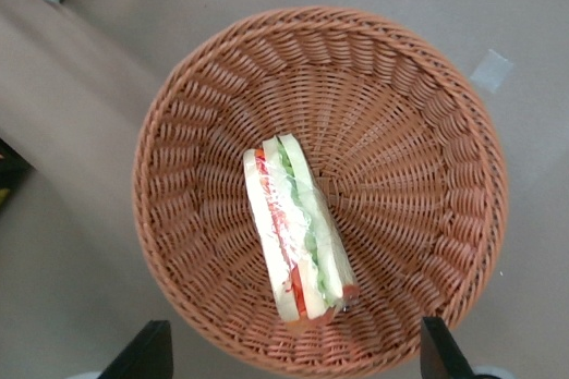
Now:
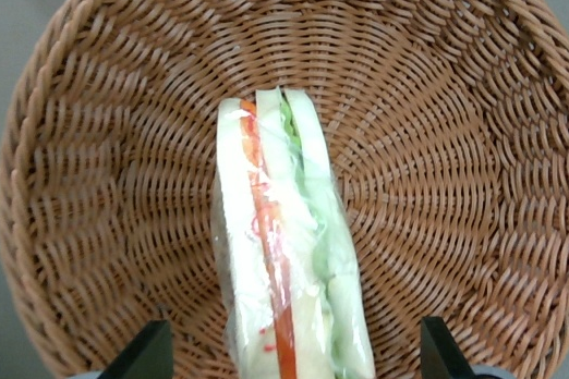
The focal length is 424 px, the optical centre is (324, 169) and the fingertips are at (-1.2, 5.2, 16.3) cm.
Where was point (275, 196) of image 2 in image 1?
[282, 209]
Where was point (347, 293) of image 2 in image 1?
[325, 255]
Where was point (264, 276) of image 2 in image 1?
[280, 254]
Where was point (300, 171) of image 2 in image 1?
[294, 190]
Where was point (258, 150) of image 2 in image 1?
[269, 183]
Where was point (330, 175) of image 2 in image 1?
[313, 187]
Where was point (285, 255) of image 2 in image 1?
[289, 241]
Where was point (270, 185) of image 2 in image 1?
[278, 202]
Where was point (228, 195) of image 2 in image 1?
[256, 212]
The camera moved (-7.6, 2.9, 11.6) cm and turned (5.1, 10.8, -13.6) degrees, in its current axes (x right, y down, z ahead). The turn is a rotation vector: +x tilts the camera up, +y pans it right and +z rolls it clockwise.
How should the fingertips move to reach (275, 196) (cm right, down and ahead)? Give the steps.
In image 1: (282, 209)
Lens distortion: small
Without the rotation = (282, 209) rotated by (-5.1, -10.8, 13.6) degrees = (185, 228)
Parallax in x = 185 - 275 = -90 px
Pixels from centre = 185 - 324 = -139 px
Depth = (focal length · move right - pixels from centre · move ahead) / parallax = (424 · (-7.6) - (-139) · 11.6) / (-90) = (-3222.4 - (-1612.4)) / (-90) = -1610 / (-90) = 17.9 cm
Right of the camera = (x - centre x) · depth / focal length = (275 - 324) · 17.9 / 424 = -2.1 cm
Down from the camera = (y - centre y) · depth / focal length = (196 - 169) · 17.9 / 424 = 1.1 cm
From the fingertips = (right, down, depth) - fingertips = (-2.1, 1.1, 17.9) - (-1.2, 5.2, 16.3) = (-0.9, -4.1, 1.6) cm
Is that point where the fingertips would close? no
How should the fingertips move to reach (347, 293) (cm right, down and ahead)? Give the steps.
In image 1: (325, 255)
Lens distortion: small
Without the rotation = (325, 255) rotated by (-5.1, -10.8, 13.6) degrees = (218, 285)
Parallax in x = 218 - 347 = -129 px
Pixels from centre = 218 - 324 = -106 px
Depth = (focal length · move right - pixels from centre · move ahead) / parallax = (424 · (-7.6) - (-106) · 11.6) / (-129) = (-3222.4 - (-1229.6)) / (-129) = -1992.8 / (-129) = 15.4 cm
Right of the camera = (x - centre x) · depth / focal length = (347 - 324) · 15.4 / 424 = 0.8 cm
Down from the camera = (y - centre y) · depth / focal length = (293 - 169) · 15.4 / 424 = 4.5 cm
From the fingertips = (right, down, depth) - fingertips = (0.8, 4.5, 15.4) - (-1.2, 5.2, 16.3) = (2.0, -0.7, -0.9) cm
Is that point where the fingertips would close? maybe
